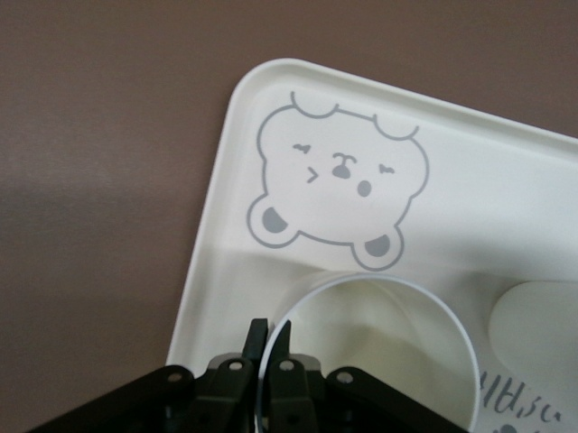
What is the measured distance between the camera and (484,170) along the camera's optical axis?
21.0cm

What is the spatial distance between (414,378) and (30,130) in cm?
24.0

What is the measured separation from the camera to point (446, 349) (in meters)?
0.150

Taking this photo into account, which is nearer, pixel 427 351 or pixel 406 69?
pixel 427 351

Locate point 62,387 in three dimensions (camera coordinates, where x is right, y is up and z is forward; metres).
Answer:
(-0.127, -0.093, 0.193)

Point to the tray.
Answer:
(479, 180)

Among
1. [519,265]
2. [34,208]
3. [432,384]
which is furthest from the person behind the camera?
[519,265]

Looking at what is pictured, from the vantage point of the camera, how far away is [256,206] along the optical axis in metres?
0.199

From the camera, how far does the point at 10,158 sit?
0.626 feet

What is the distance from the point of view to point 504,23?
0.706 feet

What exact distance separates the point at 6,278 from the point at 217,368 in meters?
0.151

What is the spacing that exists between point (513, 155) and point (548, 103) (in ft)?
0.141

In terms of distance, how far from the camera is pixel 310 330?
0.196 metres

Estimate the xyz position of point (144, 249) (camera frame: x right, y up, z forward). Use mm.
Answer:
(-83, -16, 197)

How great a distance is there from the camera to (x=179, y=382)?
4.27 inches

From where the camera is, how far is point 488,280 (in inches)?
8.33

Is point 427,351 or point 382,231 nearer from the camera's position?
point 427,351

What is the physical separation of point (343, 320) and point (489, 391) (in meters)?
0.105
